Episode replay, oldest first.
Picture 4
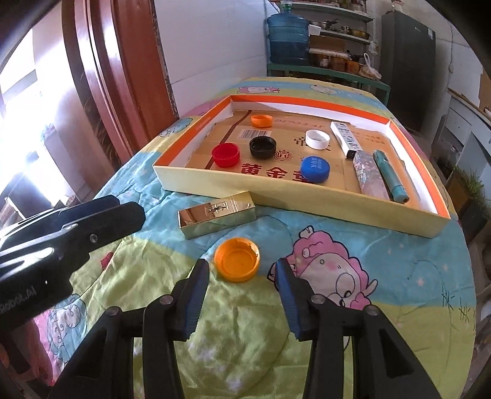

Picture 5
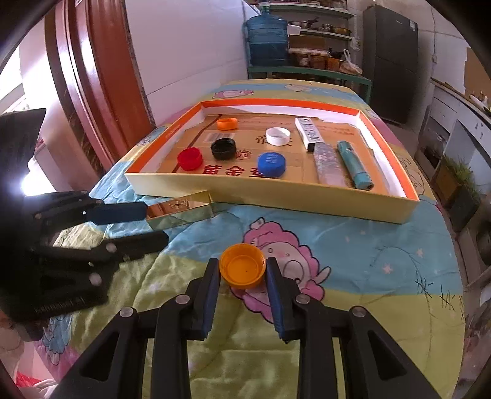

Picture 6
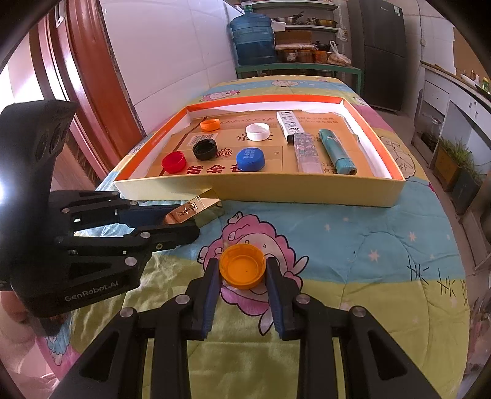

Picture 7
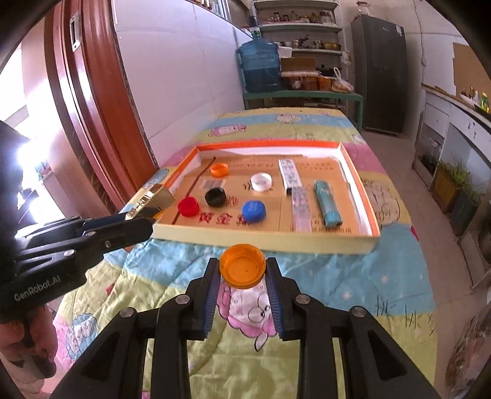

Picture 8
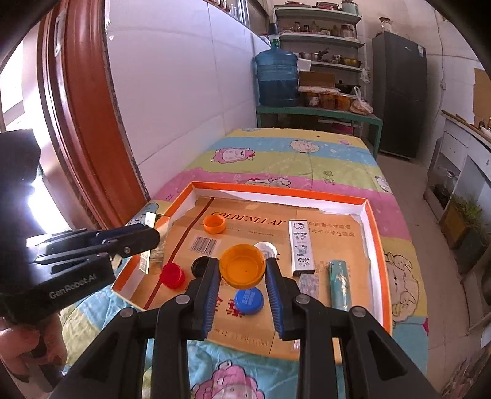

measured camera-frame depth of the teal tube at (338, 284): 0.175 m
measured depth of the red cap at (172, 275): 0.205 m
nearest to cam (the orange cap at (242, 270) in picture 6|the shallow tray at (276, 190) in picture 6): The orange cap
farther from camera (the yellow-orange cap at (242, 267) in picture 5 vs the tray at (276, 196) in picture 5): The tray
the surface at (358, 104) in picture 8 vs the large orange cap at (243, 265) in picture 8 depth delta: 0.734 m
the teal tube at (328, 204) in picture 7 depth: 0.224 m
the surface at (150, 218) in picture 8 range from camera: 0.165 m
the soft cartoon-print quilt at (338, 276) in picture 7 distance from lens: 0.169 m
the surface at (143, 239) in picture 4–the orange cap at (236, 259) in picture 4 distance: 0.088 m
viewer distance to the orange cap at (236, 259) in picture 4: 0.129 m
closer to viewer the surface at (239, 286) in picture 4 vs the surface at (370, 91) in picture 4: The surface at (239, 286) in picture 4
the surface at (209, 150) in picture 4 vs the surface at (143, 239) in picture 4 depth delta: 0.071 m
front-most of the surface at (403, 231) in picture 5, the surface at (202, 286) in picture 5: The surface at (202, 286) in picture 5
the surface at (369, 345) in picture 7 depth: 0.044 m
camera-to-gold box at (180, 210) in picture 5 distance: 0.154 m
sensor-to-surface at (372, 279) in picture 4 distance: 0.109 m
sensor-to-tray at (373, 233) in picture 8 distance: 0.207 m
